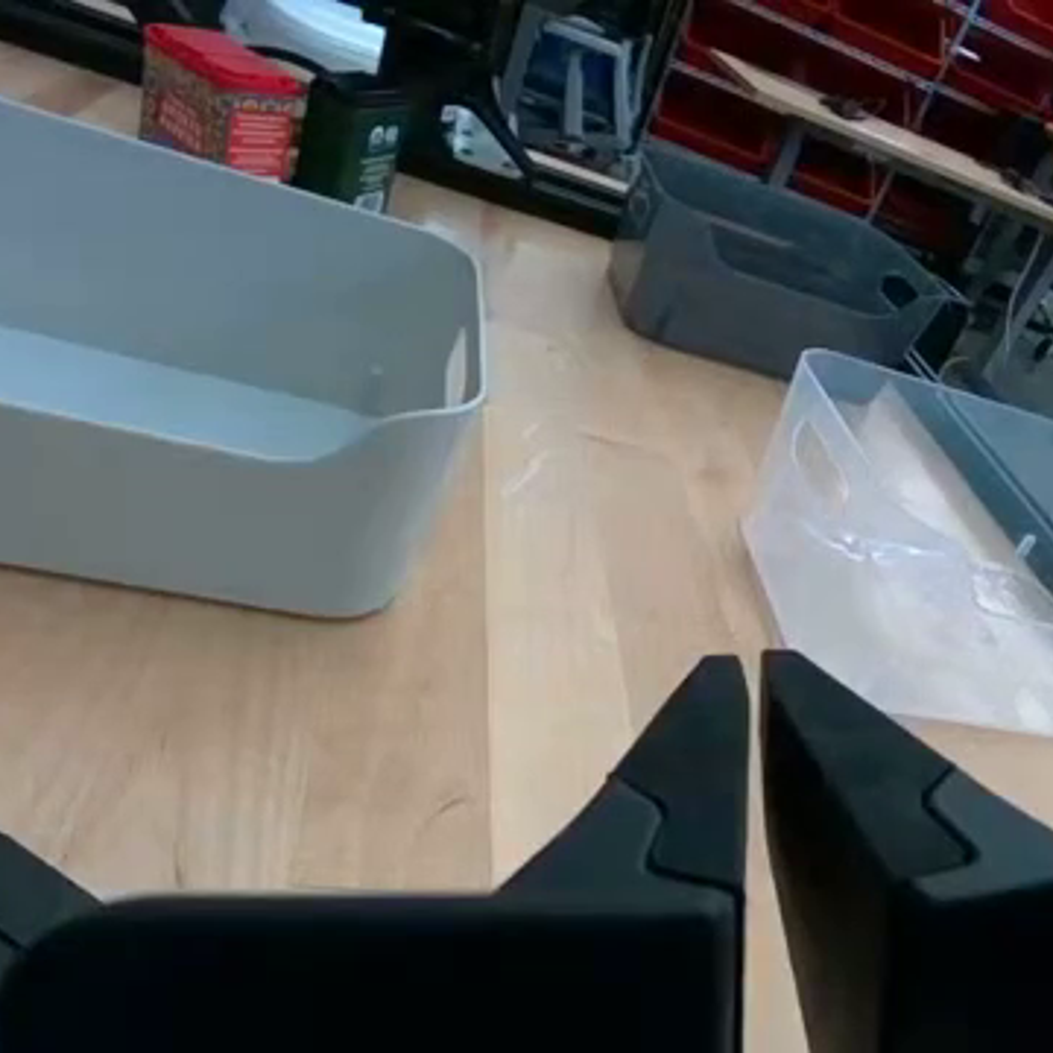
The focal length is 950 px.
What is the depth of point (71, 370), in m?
0.33
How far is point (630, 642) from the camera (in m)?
0.33
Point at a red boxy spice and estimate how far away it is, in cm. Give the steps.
Location: (220, 100)
Edges: (145, 74), (295, 121)
Size in the image = √((295 - 145)² + (121 - 74)²) = 157 px
Physical size ≈ 7.0 cm
Distance = focal length · physical size / size in the image = 950 · 7.0 / 157 = 42.4 cm
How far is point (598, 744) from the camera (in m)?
0.28
